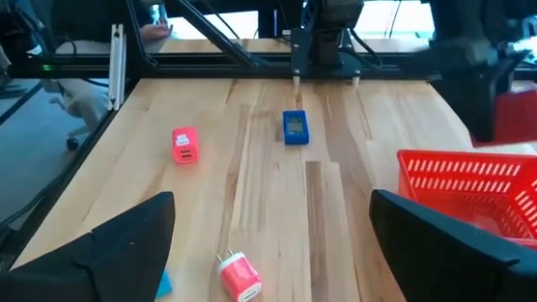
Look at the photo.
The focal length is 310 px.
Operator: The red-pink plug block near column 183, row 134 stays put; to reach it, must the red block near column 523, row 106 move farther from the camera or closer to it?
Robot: farther
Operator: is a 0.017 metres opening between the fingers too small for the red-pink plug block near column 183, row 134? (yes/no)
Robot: yes
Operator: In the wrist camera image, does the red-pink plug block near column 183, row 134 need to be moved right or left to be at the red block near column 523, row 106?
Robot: right
